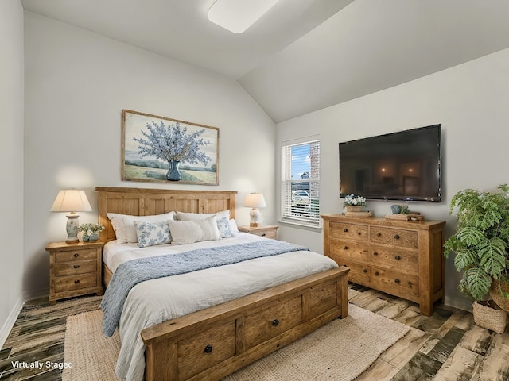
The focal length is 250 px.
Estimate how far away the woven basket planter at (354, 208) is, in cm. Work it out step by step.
Edges: (345, 208), (363, 208)
Real span ≈ 24.0 cm
Span in pixels = 363 − 345 = 18 px
Depth = focal length × real span / span in pixels = 250 × 24.0 / 18 = 333.3 cm
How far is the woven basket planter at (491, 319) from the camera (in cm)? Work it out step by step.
Edges: (472, 312), (506, 323)
Real span ≈ 31.3 cm
Span in pixels = √((506 − 472)² + (323 − 312)²) = 36 px
Depth = focal length × real span / span in pixels = 250 × 31.3 / 36 = 217.4 cm
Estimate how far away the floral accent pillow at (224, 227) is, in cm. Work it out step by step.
Edges: (221, 217), (226, 237)
Real span ≈ 28.6 cm
Span in pixels = √((226 − 221)² + (237 − 217)²) = 21 px
Depth = focal length × real span / span in pixels = 250 × 28.6 / 21 = 340.5 cm
